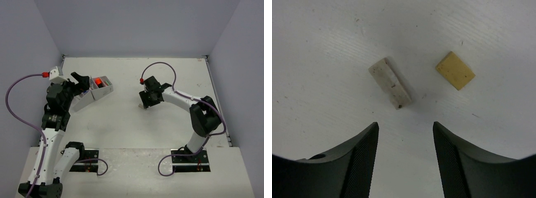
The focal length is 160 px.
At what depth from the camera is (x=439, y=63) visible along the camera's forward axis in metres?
0.16

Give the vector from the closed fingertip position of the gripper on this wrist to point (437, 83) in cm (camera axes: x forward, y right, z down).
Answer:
(2.3, 3.3, -3.7)

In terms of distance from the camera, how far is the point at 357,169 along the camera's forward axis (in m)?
0.09

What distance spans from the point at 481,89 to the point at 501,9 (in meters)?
0.07

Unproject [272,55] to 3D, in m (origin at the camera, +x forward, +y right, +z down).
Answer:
(0.177, -0.149, -0.051)

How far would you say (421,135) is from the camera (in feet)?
0.67

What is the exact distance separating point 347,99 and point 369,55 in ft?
0.20

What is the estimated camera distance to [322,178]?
0.170 ft

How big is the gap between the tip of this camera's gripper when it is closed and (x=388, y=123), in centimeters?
5.6

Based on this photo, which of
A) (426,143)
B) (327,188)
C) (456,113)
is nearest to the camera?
(327,188)

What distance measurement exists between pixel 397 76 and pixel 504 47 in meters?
0.11

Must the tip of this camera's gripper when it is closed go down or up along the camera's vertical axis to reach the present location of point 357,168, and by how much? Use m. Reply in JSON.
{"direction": "down", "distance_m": 0.017}

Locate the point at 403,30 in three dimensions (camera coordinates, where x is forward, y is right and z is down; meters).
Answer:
(0.153, -0.004, -0.067)

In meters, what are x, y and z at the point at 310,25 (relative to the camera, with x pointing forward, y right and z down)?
(0.159, -0.096, -0.075)

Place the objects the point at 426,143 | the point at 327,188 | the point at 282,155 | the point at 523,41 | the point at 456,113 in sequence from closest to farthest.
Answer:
the point at 327,188, the point at 523,41, the point at 456,113, the point at 426,143, the point at 282,155

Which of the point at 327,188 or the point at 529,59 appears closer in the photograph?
the point at 327,188

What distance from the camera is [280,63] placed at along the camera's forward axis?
0.591 feet

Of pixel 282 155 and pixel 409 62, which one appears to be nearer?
pixel 409 62

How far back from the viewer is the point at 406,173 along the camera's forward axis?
234 mm

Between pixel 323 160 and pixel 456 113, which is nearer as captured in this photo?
pixel 323 160

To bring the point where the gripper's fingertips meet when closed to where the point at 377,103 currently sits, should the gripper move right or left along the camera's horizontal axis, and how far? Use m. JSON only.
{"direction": "left", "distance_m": 0.033}

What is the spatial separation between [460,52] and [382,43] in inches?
3.02

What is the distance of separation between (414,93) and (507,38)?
10.1 centimetres

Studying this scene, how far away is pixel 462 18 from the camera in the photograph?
0.472 feet

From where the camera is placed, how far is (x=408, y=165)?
227 millimetres

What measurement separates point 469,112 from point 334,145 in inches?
7.25

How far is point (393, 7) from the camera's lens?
145 mm
